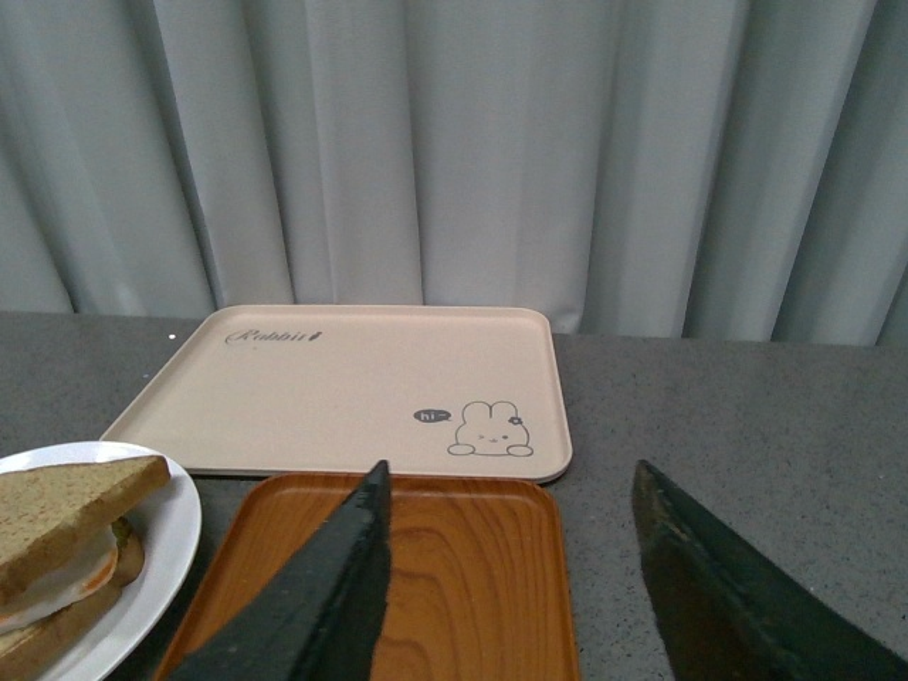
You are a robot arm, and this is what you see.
The plate at column 165, row 518 — how far ahead of the fingertips along the approach axis, in centimeters? Number only. Answer: 18.7
The orange tray at column 477, row 592 — how far ahead of the fingertips along the approach axis, in centimeters? Number only. Answer: 14.7
How much higher or lower than the tool line is the plate at column 165, row 518, as seen by the wrist camera, in centimeters? Answer: down: 21.4
Give the lateral move that would center the gripper on the plate at column 165, row 518. Answer in centimeters. Answer: left: 20.0
For pointing straight at the orange tray at column 477, row 592, is the needed shift up or down in the camera frame? Answer: down
